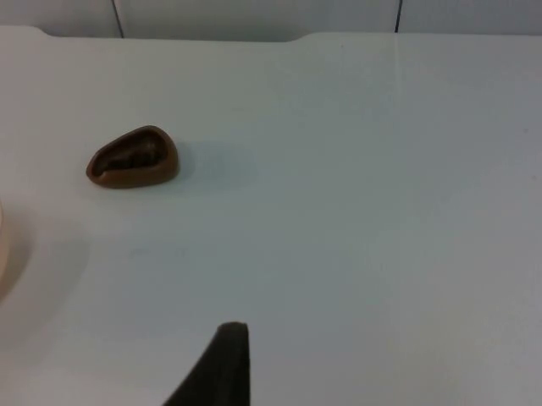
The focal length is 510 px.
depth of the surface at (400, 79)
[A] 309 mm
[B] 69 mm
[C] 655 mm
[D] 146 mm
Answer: [C] 655 mm
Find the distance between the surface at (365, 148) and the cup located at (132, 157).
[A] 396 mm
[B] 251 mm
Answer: [B] 251 mm
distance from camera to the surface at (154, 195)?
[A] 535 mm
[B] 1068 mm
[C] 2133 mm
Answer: [A] 535 mm
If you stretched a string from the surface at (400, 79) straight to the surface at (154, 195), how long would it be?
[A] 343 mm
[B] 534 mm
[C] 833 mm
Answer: [A] 343 mm
